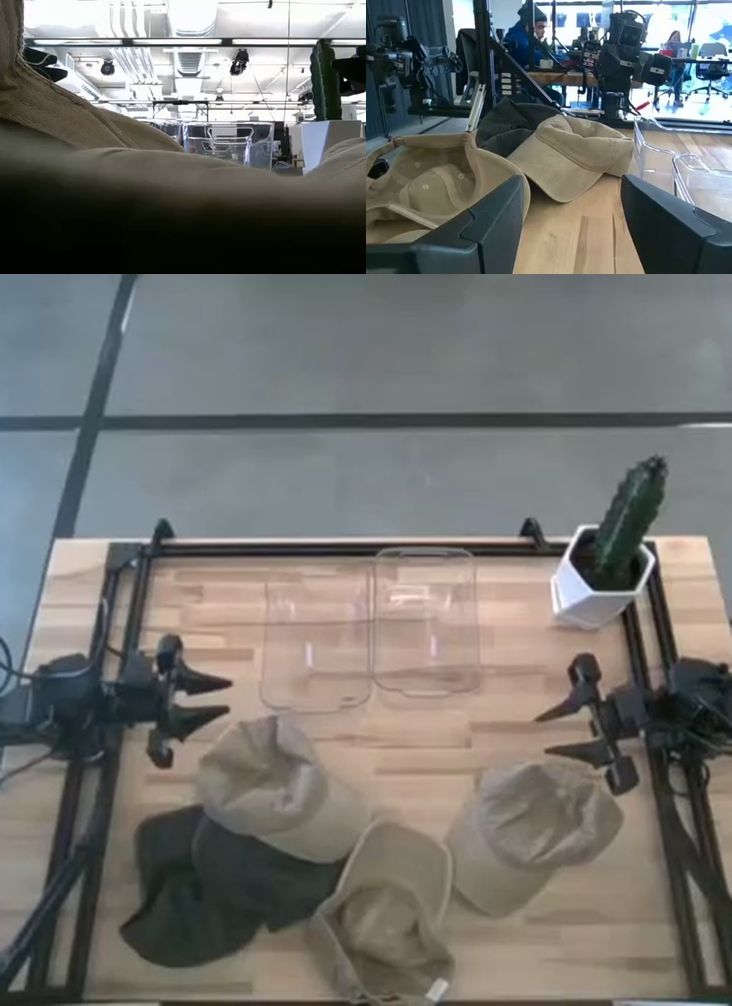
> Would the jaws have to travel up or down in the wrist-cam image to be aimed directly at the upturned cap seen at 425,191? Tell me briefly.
Should be down.
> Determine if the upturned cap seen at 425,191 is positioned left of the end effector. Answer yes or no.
yes
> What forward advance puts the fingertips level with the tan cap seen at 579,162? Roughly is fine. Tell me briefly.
Roughly 33 centimetres.
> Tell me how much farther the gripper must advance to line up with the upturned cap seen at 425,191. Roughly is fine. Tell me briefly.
24 centimetres along the approach axis.
